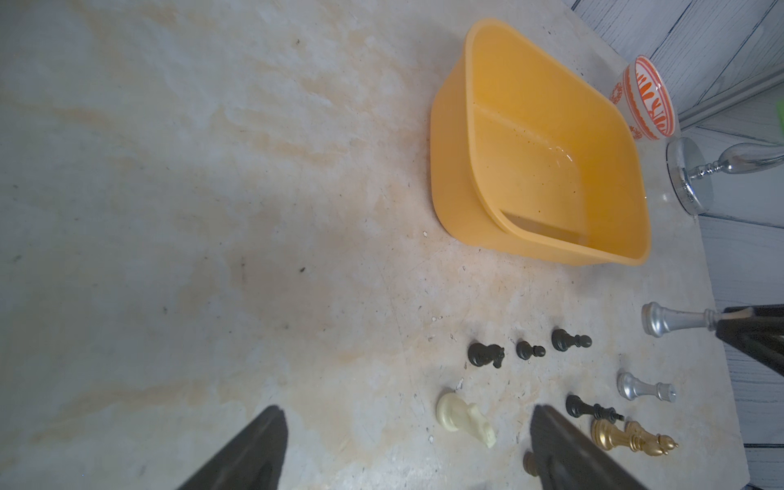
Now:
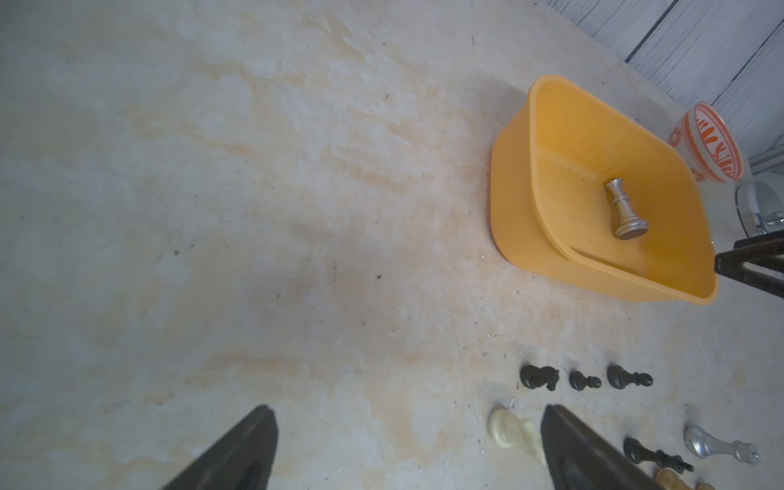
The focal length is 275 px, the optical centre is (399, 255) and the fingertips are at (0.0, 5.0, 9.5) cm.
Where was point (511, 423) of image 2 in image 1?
[457, 407]
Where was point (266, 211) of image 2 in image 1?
[134, 201]
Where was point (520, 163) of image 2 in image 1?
[458, 126]
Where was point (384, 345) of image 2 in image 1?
[314, 347]
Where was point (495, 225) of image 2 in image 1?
[437, 198]
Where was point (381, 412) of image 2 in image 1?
[315, 422]
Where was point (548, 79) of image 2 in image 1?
[486, 24]
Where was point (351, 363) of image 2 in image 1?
[274, 374]
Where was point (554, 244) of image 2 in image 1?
[494, 220]
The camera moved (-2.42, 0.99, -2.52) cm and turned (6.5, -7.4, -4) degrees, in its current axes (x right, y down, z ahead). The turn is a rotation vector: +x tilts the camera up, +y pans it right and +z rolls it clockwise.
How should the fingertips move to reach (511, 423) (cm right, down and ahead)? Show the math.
In image 1: (457, 407)
Lens distortion: small
Corrected for the turn = (457, 407) rotated by (-6.5, 7.4, 4) degrees = (488, 463)
Disparity in y = 463 - 423 = 40 px
Pixels from centre = 463 - 255 = 208 px
Depth = (focal length · move down - pixels from centre · move ahead) / disparity = (275 · 0.99 - 208 · (-2.52)) / 40 = (272.25 - (-524.16)) / 40 = 796.41 / 40 = 19.9 cm
Right of the camera ≈ 8.1 cm
Down from the camera ≈ 11.3 cm
Offset = (right, down, depth) - fingertips = (8.1, 11.3, 19.9) - (0.0, 5.0, 9.5) = (8.1, 6.3, 10.4) cm
Between the fingers? no
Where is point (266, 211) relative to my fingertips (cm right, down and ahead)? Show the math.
In image 1: (134, 201)
Lens distortion: small
Corrected for the turn = (134, 201) rotated by (-6.5, 7.4, 4) degrees = (202, 222)
Disparity in x = 202 - 266 = -64 px
Pixels from centre = 202 - 399 = -197 px
Depth = (focal length · move right - pixels from centre · move ahead) / disparity = (275 · (-2.42) - (-197) · (-2.52)) / (-64) = (-665.5 - 496.44) / (-64) = -1161.94 / (-64) = 18.2 cm
Right of the camera ≈ -8.8 cm
Down from the camera ≈ -2.7 cm
Offset = (right, down, depth) - fingertips = (-8.8, -2.7, 18.2) - (0.0, 5.0, 9.5) = (-8.8, -7.7, 8.7) cm
Between the fingers? no
